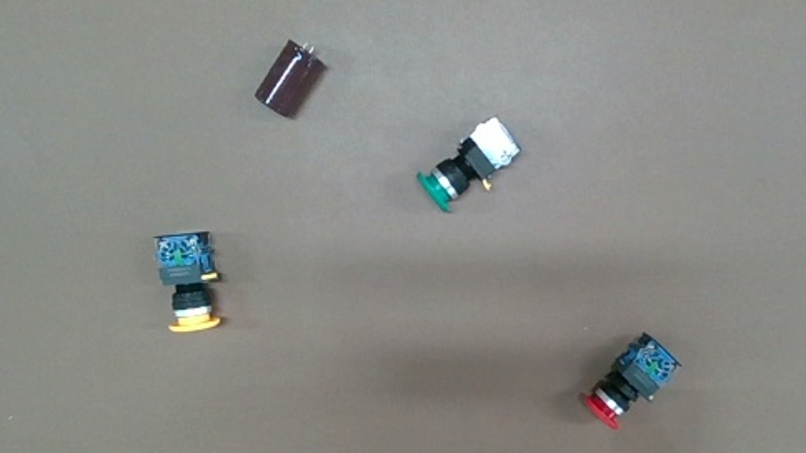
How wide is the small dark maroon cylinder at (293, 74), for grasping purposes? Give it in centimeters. 3.2 centimeters
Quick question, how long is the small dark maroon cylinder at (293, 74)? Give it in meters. 0.052 meters
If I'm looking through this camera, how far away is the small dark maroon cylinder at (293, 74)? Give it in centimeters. 48.2 centimeters
